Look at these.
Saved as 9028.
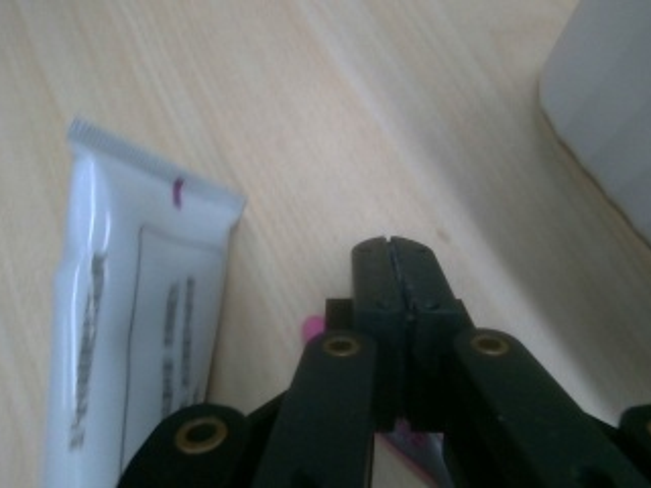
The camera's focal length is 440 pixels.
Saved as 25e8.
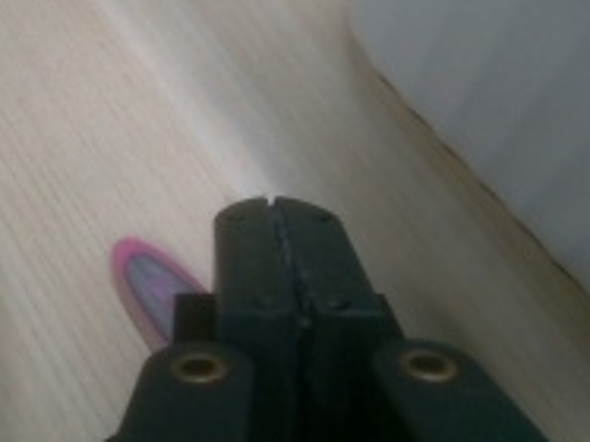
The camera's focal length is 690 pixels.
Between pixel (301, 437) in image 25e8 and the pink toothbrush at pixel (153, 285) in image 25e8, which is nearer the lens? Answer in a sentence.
Pixel (301, 437) in image 25e8 is the nearer one.

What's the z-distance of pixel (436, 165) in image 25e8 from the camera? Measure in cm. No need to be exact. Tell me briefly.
About 16 centimetres.

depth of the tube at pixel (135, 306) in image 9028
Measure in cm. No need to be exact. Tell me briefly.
About 8 centimetres from the camera.

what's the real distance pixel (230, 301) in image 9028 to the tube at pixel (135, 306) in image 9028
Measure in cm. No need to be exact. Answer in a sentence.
I get 3 centimetres.

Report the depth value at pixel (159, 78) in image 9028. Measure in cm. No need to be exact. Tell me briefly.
14 centimetres.

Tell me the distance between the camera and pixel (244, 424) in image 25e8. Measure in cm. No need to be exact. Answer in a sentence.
Pixel (244, 424) in image 25e8 sits about 6 centimetres away.

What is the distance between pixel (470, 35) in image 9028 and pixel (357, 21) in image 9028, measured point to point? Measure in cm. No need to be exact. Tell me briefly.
~4 centimetres

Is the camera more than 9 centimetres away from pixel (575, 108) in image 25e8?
Yes

